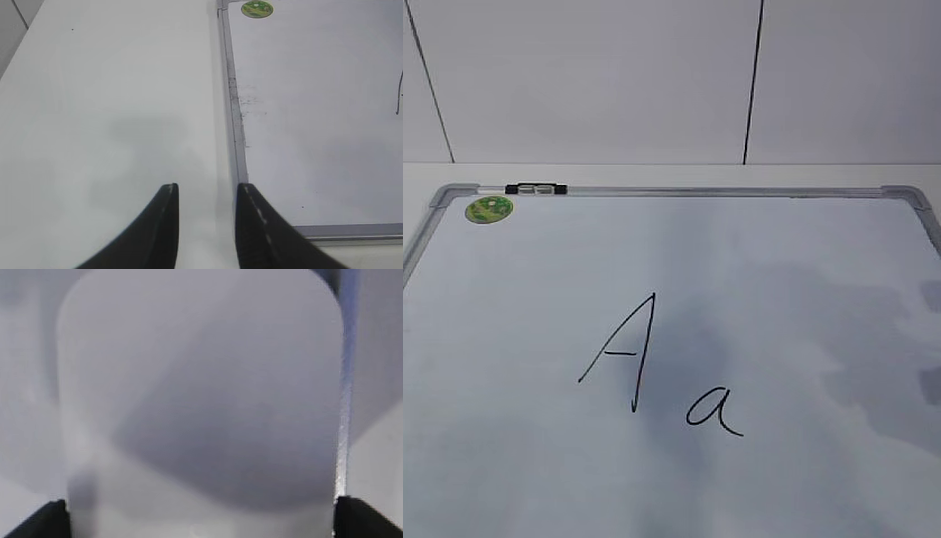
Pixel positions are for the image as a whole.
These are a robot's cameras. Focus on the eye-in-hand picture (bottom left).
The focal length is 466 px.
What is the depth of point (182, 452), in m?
0.108
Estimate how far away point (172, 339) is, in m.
0.104
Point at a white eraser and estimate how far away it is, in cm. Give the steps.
Pixel: (202, 408)
Edge pixels: (69, 467), (336, 467)
Apparent size = 336 - 69 = 267 px
Actual size ≈ 6.2 cm
Depth = focal length × actual size / apparent size = 466 × 6.2 / 267 = 10.8 cm
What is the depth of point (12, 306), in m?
0.133
